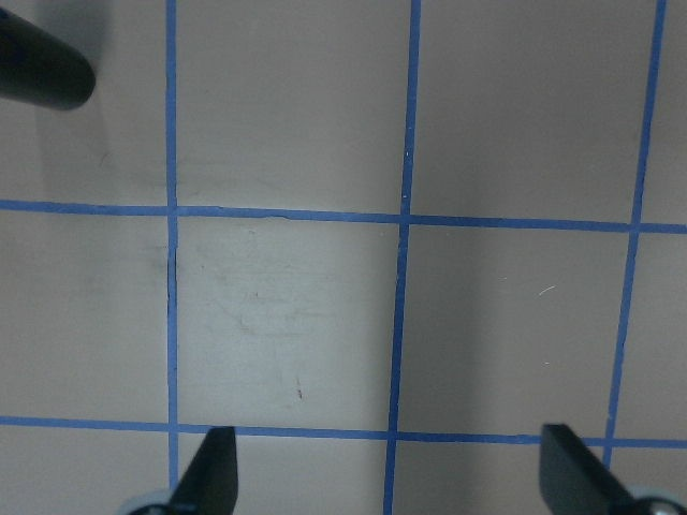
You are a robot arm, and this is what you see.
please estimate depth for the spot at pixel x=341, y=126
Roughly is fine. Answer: About 503 mm.
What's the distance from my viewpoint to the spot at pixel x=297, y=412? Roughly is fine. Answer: About 543 mm.
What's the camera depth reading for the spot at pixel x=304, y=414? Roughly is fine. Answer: About 543 mm.
